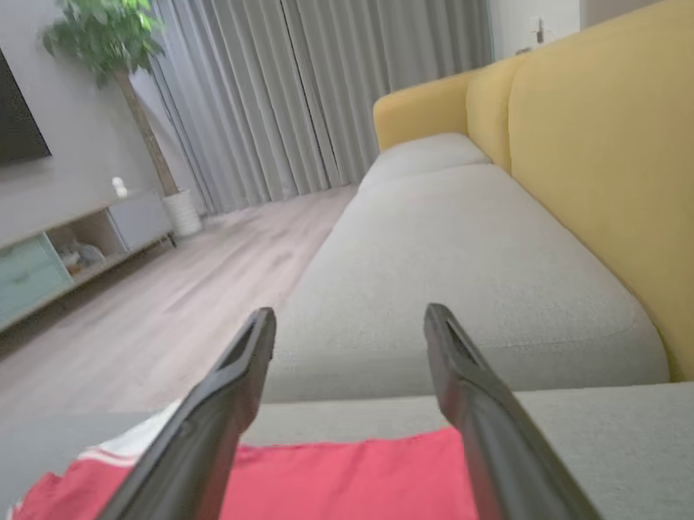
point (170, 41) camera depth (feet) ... 11.2
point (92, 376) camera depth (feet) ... 4.4
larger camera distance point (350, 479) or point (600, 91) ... point (600, 91)
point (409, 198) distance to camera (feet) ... 3.5
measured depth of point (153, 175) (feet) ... 10.8
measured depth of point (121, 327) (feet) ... 5.6
